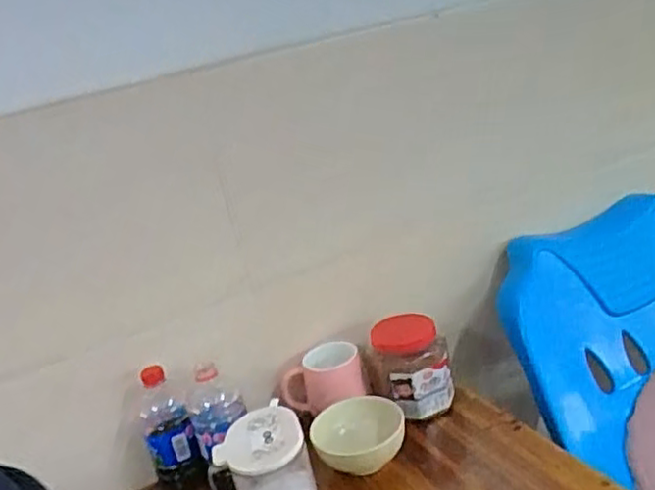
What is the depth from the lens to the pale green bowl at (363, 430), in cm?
82.5
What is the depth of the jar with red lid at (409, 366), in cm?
90.0
